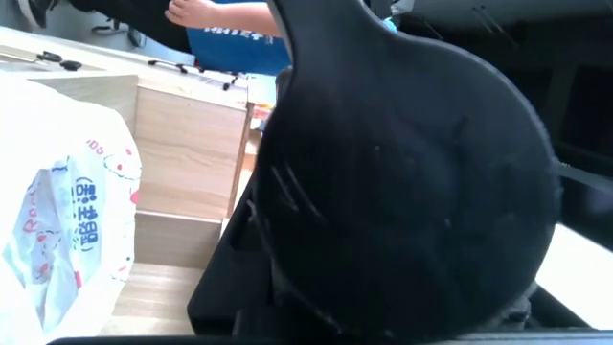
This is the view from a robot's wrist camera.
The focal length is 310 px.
Measure the surface at <219, 119> to the surface at <72, 178>, straight line. A rough figure will do.
380 mm

Who is nearer to the camera, the surface at <214, 241> or the surface at <72, 178>?
The surface at <72, 178>

The surface at <219, 119> — depth? A rough figure will do.
755 mm

I need to know: is the surface at <93, 222> over 190 mm from the camera?
Yes

If you stretched a string from the surface at <239, 148> straight to the surface at <163, 138>, how long would it be? A rough figure will do.
180 mm

